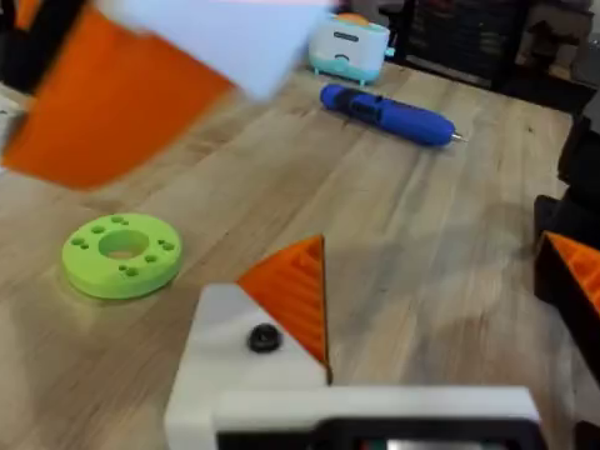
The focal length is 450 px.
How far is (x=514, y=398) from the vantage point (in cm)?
11.6

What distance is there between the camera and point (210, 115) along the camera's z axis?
2.051 ft

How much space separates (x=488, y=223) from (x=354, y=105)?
0.885 feet

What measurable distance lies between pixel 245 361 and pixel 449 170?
515mm

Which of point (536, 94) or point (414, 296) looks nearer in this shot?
point (414, 296)

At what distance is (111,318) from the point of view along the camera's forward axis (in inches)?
13.37

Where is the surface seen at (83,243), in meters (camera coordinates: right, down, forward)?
(-0.174, 0.015, 0.376)

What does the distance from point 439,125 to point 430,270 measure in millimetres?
273

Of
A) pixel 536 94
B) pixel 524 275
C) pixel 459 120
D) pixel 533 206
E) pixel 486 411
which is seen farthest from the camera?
pixel 536 94

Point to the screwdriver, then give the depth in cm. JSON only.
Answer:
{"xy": [385, 113], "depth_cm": 64.5}

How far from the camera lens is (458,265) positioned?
43.9cm

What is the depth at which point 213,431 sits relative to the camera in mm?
125

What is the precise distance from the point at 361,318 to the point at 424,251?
0.12 meters

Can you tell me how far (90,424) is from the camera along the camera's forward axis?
0.28 m

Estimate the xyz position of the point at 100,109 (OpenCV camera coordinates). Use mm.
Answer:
(-47, -27, 111)

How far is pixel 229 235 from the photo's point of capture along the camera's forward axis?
43.1 cm

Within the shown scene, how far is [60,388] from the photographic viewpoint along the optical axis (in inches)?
11.50

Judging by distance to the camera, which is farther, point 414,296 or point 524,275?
point 524,275
